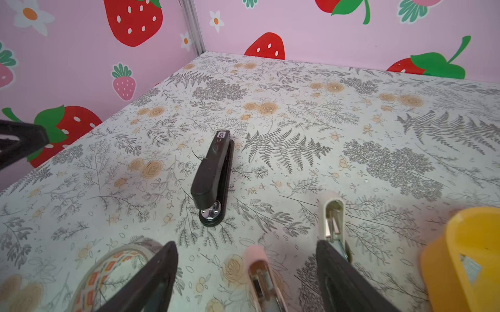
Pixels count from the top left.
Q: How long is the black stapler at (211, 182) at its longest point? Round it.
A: About 14 cm.
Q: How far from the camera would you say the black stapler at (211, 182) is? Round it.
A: About 22 cm.
